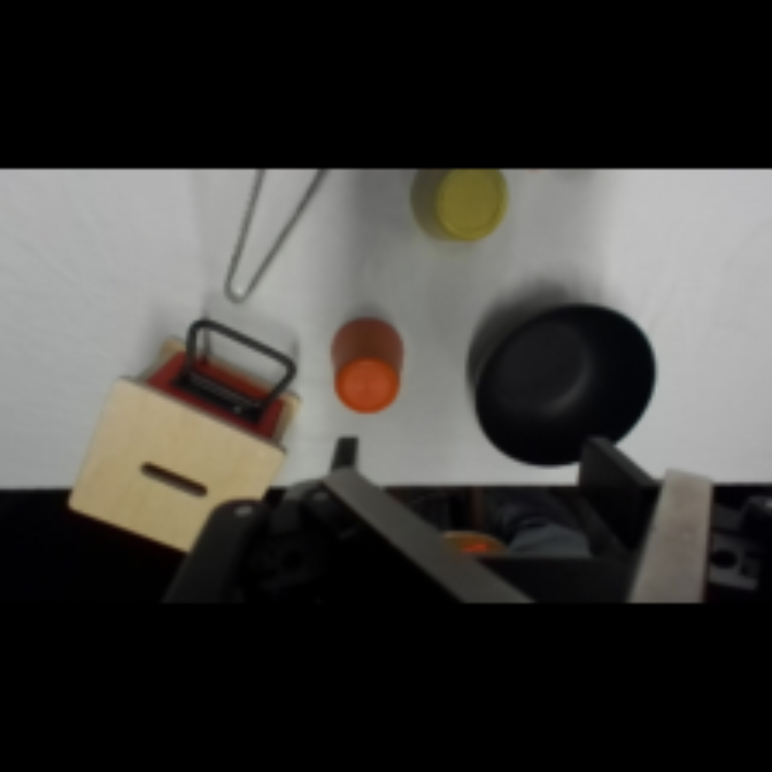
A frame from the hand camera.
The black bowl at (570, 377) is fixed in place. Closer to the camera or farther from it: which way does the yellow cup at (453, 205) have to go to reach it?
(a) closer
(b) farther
b
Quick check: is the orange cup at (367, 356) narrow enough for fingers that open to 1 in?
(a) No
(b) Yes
a
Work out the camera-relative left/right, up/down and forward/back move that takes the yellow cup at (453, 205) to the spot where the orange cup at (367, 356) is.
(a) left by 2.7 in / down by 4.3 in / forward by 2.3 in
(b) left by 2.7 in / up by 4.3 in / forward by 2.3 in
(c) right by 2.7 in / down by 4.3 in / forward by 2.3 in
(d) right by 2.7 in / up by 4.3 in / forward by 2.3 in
a
